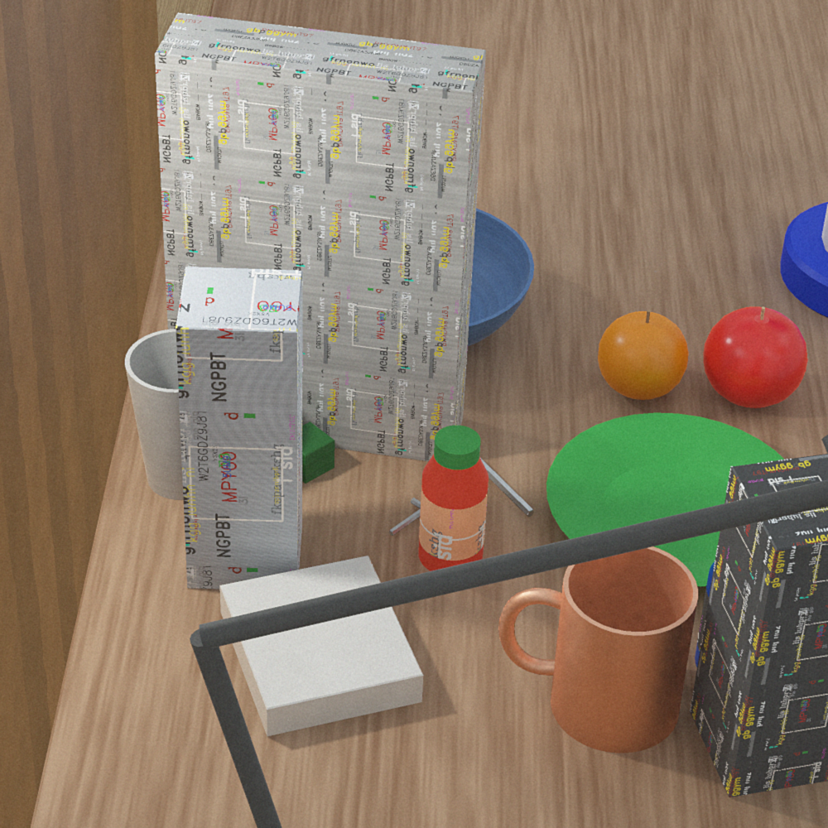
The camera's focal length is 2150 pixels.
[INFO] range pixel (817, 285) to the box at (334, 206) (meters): 0.45
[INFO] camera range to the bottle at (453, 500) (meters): 1.40
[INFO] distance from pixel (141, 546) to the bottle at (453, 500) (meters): 0.22
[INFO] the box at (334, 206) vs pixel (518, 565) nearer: pixel (518, 565)
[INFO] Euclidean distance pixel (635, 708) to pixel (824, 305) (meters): 0.49
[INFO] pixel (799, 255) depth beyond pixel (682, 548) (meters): 0.22
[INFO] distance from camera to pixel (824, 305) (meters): 1.68
